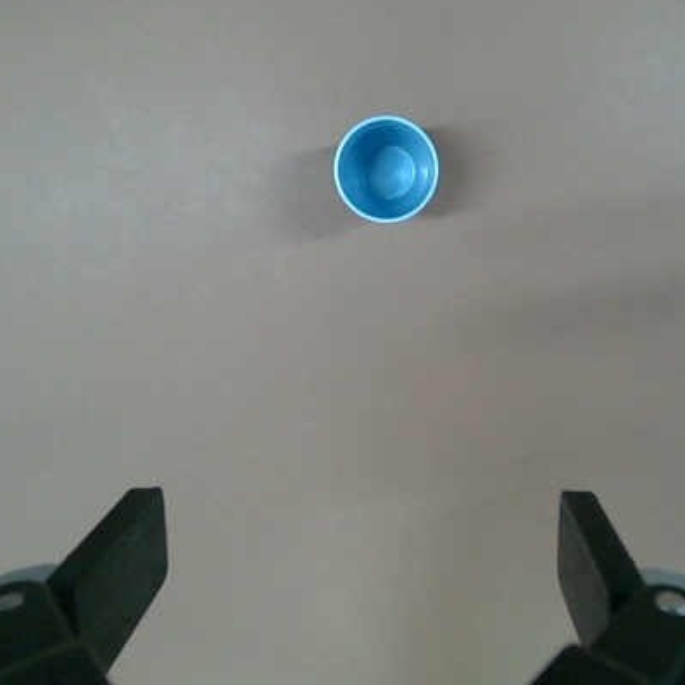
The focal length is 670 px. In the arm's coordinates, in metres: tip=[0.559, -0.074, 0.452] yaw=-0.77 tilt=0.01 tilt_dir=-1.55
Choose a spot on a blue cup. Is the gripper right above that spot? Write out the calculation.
Blue cup: pixel (385, 163)
Where the gripper would land: (389, 299)
Gap right in the picture ≈ 0.001 m
Gap up in the picture ≈ 0.121 m
Picture right, in the arm's axes = (cos(yaw), sin(yaw)) = (cos(-0.77), sin(-0.77)) = (0.718, -0.696)
Picture up, in the arm's axes = (-sin(yaw), cos(yaw)) = (0.696, 0.718)
Move = gap right × picture right + gap up × picture up = 0.001 × (0.718, -0.696) + 0.121 × (0.696, 0.718) = (0.085, 0.086) m
New position = tip + move = (0.559, -0.074) + (0.085, 0.086) = (0.644, 0.012) m
Distance to move = √(0.085² + 0.086²) = 0.121 m
Lined up (within 0.02 m)? 0.121 ≥ 0.02, so no
